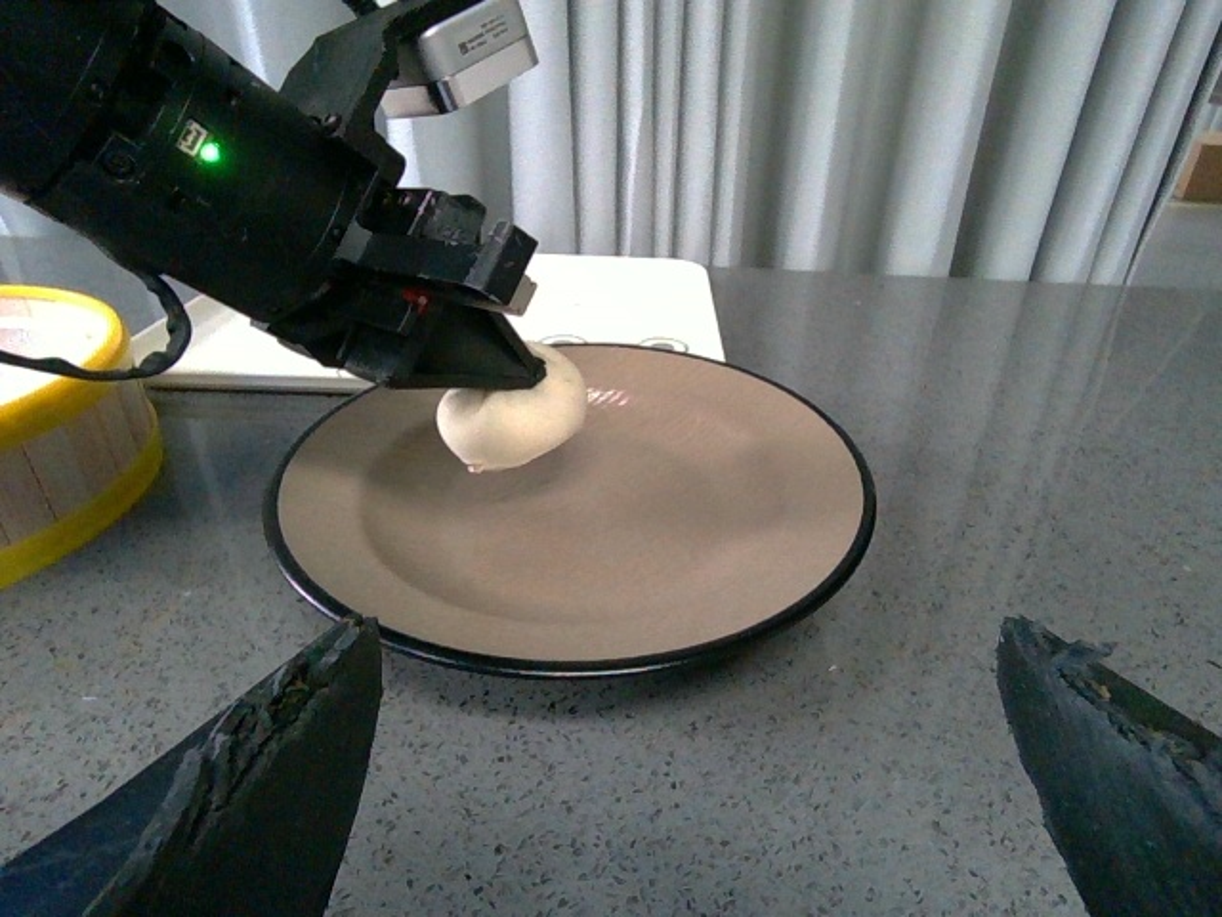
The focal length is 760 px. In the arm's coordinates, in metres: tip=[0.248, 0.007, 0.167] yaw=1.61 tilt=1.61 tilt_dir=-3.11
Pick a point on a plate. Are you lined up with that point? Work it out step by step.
Plate: pixel (701, 514)
Going straight down, the gripper lands: below the image
Offset right in the image ≈ 0.026 m
Offset up in the image ≈ 0.186 m
Image right, in the arm's axes = (cos(yaw), sin(yaw)) = (cos(1.61), sin(1.61)) = (-0.039, 0.999)
Image up, in the arm's axes = (-sin(yaw), cos(yaw)) = (-0.999, -0.039)
Move = offset right × image right + offset up × image up = 0.026 × (-0.039, 0.999) + 0.186 × (-0.999, -0.039) = (-0.187, 0.019) m
New position = tip + move = (0.248, 0.007) + (-0.187, 0.019) = (0.061, 0.026) m
Distance to move = √((-0.187)² + 0.019²) = 0.188 m
Lined up (within 0.02 m)? 0.188 ≥ 0.02, so no
